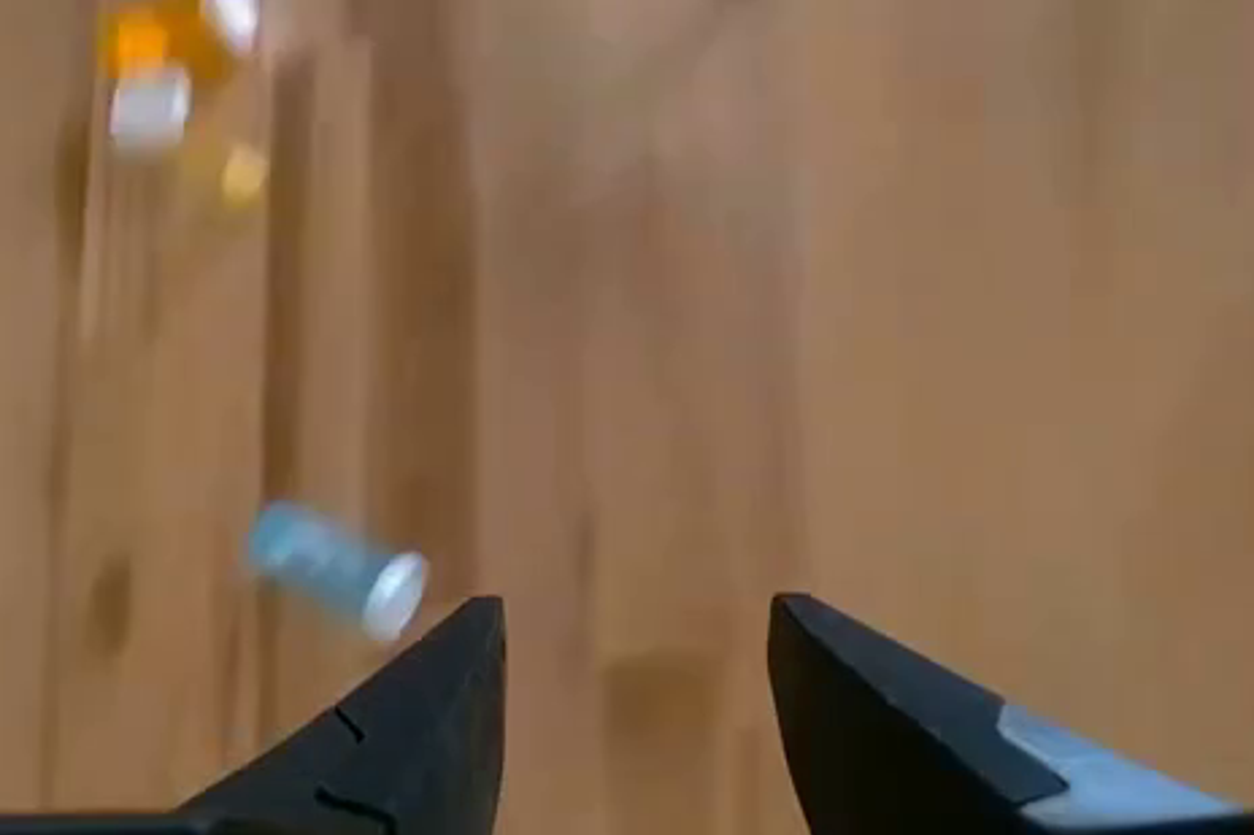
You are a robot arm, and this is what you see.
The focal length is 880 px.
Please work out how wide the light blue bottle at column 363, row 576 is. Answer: 27 millimetres.
